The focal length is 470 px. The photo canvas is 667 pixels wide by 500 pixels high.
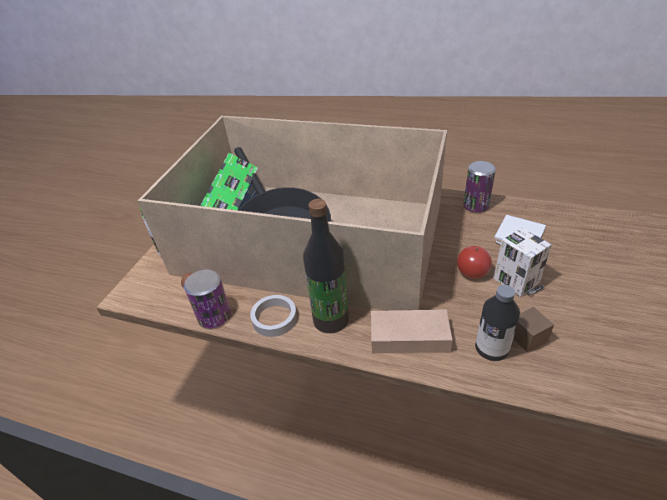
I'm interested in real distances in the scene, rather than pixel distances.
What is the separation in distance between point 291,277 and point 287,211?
236 millimetres

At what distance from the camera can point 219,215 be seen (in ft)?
3.136

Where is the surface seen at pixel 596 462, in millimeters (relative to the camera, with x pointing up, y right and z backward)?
(-597, 737, -1321)

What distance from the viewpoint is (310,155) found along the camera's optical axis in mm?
1275

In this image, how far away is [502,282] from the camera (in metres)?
1.034

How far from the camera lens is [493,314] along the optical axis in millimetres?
825

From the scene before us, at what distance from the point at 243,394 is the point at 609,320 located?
1109 millimetres

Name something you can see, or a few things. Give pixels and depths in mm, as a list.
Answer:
- block (532, 329): 878 mm
- bottle (498, 324): 825 mm

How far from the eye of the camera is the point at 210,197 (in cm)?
112.9

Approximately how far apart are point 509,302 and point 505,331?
56 millimetres

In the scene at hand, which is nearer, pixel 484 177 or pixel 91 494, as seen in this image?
pixel 91 494

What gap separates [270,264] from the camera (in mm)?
1012

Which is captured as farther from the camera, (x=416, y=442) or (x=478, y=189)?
(x=416, y=442)

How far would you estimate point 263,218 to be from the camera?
0.927 m

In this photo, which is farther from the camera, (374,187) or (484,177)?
(374,187)

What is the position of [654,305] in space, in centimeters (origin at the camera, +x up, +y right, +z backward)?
(-11.3, 65.8, -96.5)

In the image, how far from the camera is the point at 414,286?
36.77 inches

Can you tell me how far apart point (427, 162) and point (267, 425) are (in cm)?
93.5
